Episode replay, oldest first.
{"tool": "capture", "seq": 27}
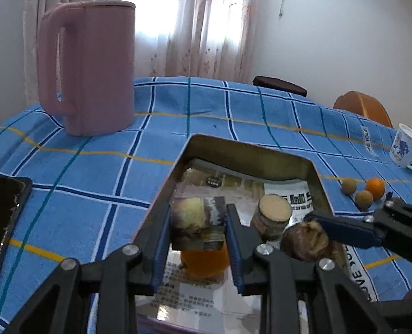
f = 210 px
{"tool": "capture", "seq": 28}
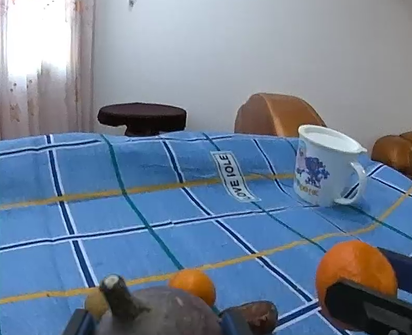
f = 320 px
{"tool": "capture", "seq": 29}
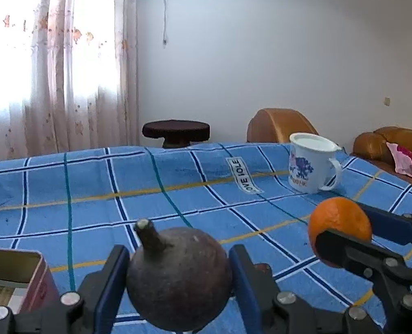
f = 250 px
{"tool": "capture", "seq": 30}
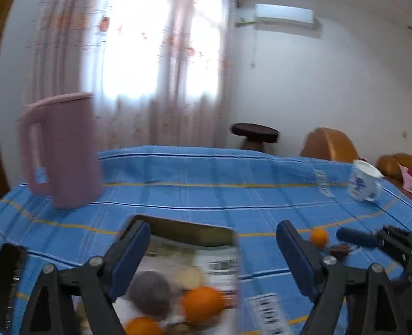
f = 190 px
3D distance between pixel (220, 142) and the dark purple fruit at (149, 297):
245 cm
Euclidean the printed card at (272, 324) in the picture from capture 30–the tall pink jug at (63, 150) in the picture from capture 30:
40 cm
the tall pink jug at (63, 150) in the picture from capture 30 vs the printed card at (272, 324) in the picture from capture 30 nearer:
The printed card
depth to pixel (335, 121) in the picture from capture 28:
253 cm
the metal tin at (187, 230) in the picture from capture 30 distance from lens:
24 cm
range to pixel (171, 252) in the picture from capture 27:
15 cm
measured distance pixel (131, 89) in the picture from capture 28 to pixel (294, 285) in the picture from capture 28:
244 cm
